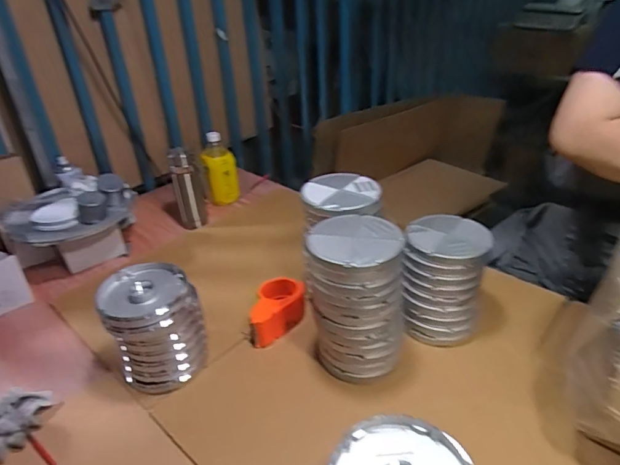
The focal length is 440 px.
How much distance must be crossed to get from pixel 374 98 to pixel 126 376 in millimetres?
1675

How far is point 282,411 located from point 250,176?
830 mm

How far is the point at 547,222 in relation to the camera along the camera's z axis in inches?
36.15

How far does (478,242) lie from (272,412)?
41.0 cm

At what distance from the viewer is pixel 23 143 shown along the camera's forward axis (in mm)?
1002

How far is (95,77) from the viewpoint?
1016 mm

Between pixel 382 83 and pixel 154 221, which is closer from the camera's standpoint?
pixel 154 221

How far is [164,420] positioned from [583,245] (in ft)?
2.511

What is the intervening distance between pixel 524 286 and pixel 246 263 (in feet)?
1.829

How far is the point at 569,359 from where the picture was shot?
575mm

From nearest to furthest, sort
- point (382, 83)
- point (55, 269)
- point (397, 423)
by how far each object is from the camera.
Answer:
point (397, 423), point (55, 269), point (382, 83)

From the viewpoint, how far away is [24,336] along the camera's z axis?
2.793 ft

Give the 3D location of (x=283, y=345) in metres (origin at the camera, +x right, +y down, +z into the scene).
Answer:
(-0.046, 0.197, 0.775)

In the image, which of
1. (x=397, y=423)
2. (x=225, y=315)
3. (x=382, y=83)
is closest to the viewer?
(x=397, y=423)

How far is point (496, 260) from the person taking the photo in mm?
949

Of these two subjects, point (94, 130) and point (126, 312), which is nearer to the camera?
point (126, 312)

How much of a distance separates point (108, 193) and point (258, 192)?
44.0 centimetres

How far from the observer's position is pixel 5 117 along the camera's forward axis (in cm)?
96.4

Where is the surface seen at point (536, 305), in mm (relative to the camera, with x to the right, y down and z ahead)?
(411, 132, 807)

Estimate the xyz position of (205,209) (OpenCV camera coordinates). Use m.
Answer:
(-0.276, -0.061, 1.178)

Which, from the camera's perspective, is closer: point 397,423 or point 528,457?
point 397,423

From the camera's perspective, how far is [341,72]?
6.635ft

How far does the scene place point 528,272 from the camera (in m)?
0.949
